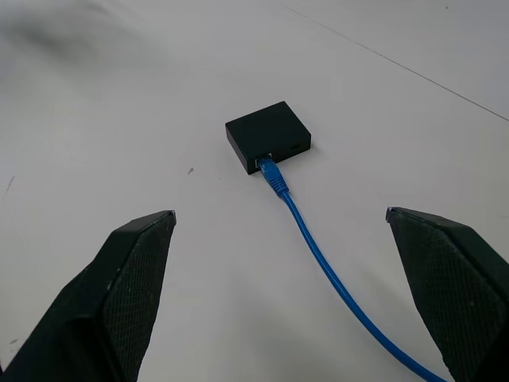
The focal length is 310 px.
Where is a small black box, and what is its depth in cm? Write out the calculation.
Position in the image: (273, 131)
Edges: (258, 111), (279, 161)
Span in the image = √((279 − 258)² + (161 − 111)²) = 54 px
True span ≈ 4.3 cm
Depth = focal length × true span / span in the image = 310 × 4.3 / 54 = 24.7 cm
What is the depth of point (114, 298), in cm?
6.0
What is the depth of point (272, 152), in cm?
22.0
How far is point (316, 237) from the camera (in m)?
0.187
